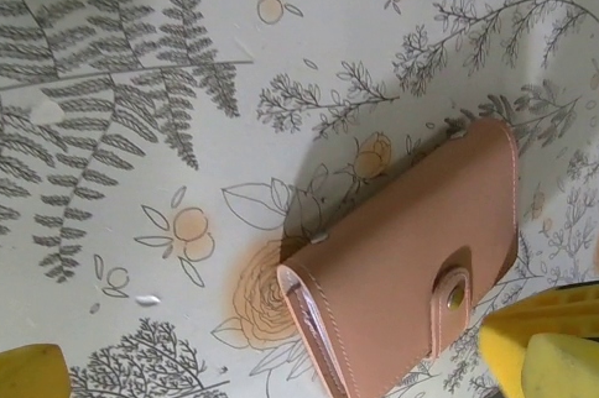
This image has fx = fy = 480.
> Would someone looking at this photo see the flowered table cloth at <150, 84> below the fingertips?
no
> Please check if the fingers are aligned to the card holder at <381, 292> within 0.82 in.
no
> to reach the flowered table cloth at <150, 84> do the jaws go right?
no
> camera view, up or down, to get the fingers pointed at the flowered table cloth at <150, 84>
up
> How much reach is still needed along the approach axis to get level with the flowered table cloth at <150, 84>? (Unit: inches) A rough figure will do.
2
